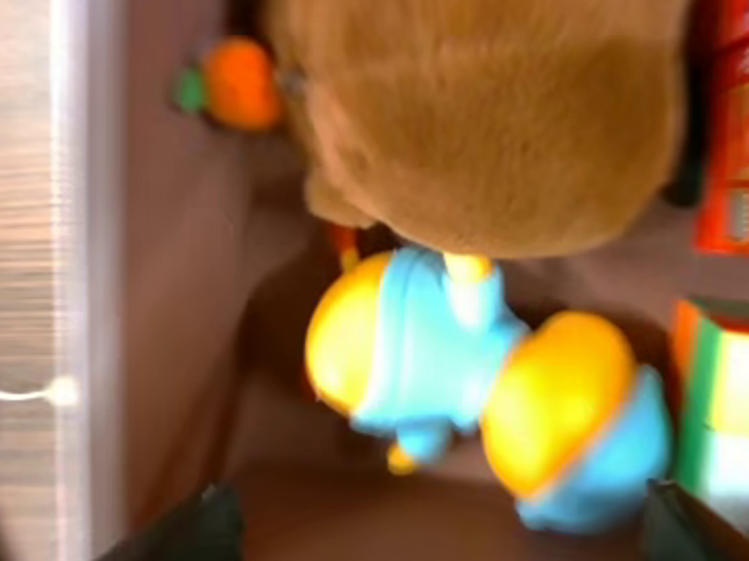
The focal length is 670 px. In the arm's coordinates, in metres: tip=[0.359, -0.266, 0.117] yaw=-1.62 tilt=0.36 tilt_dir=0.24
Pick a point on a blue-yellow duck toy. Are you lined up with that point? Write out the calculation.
Blue-yellow duck toy: at (434, 368)
Spot straight below the gripper: (476, 372)
Gap right in the image ≈ -0.010 m
Gap up in the image ≈ 0.002 m
Image right, in the arm's axes = (cos(yaw), sin(yaw)) = (cos(-1.62), sin(-1.62)) = (-0.049, -0.999)
Image up, in the arm's axes = (-sin(yaw), cos(yaw)) = (0.999, -0.049)
Move = gap right × image right + gap up × image up = -0.010 × (-0.049, -0.999) + 0.002 × (0.999, -0.049) = (0.002, 0.010) m
Goal = tip + move = (0.359, -0.266) + (0.002, 0.010) = (0.361, -0.256) m
Length of the move = √(0.002² + 0.010²) = 0.010 m
Lined up (within 0.02 m)? 0.010 < 0.02, so yes
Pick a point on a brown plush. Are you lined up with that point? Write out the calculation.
Brown plush: at (475, 19)
Spot straight below the gripper: (476, 372)
Gap right in the image ≈ 0.001 m
Gap up in the image ≈ 0.078 m
Image right, in the arm's axes = (cos(yaw), sin(yaw)) = (cos(-1.62), sin(-1.62)) = (-0.049, -0.999)
Image up, in the arm's axes = (-sin(yaw), cos(yaw)) = (0.999, -0.049)
Move = gap right × image right + gap up × image up = 0.001 × (-0.049, -0.999) + 0.078 × (0.999, -0.049) = (0.078, -0.005) m
Goal = tip + move = (0.359, -0.266) + (0.078, -0.005) = (0.437, -0.271) m
Length of the move = √(0.078² + (-0.005)²) = 0.078 m
Lined up (within 0.02 m)? 0.078 ≥ 0.02, so no
